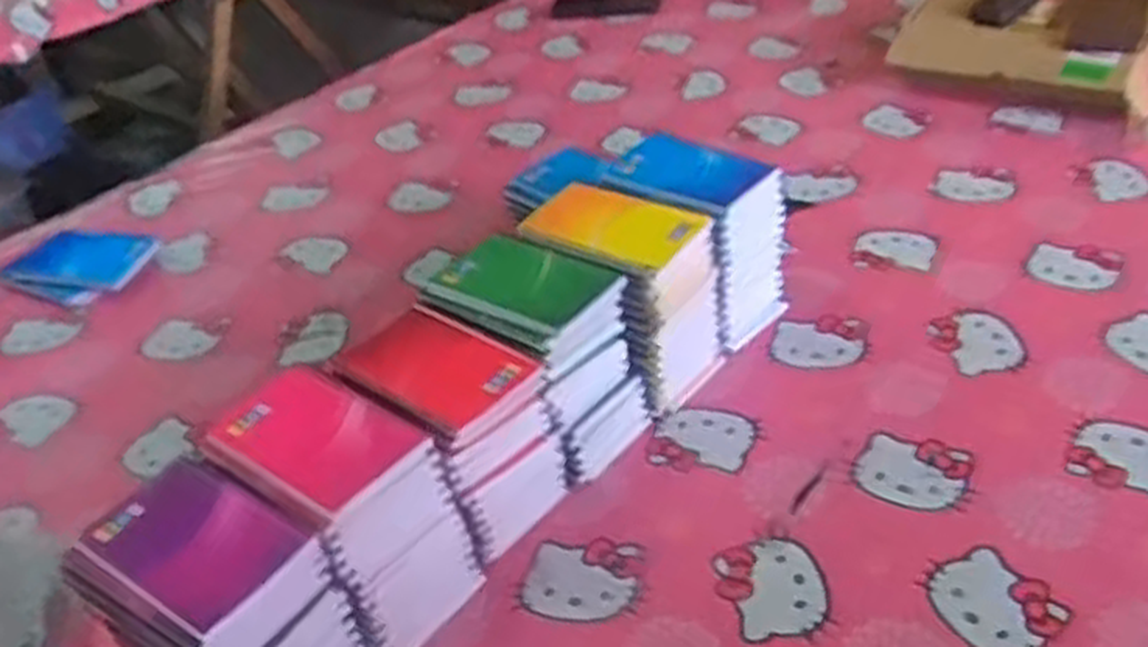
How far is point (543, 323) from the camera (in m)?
0.77
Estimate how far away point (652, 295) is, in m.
0.82
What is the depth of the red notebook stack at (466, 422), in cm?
76.0
